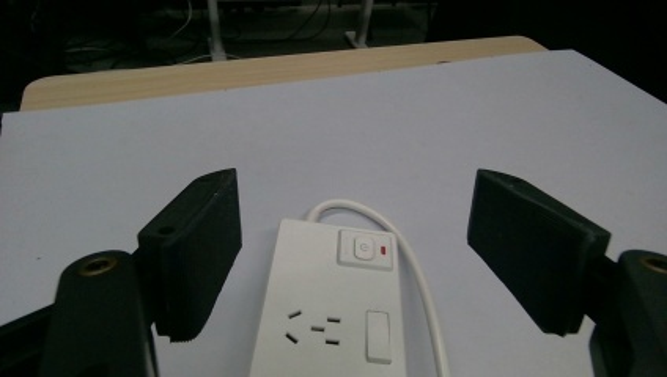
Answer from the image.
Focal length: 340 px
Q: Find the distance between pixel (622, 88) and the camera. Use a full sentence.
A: From the look of it, pixel (622, 88) is 20.8 inches from the camera.
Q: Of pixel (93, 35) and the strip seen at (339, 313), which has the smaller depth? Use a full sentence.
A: In the comparison between pixel (93, 35) and the strip seen at (339, 313), the closer to the camera is the strip seen at (339, 313).
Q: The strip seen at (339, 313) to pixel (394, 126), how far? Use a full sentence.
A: Taking depth into account, the strip seen at (339, 313) and pixel (394, 126) are 9.4 inches apart.
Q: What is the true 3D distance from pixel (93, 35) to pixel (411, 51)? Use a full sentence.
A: In the real scene, pixel (93, 35) and pixel (411, 51) are separated by 71.0 inches, point to point.
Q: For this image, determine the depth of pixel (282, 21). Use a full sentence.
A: Looking through the camera, pixel (282, 21) is about 79.6 inches away.
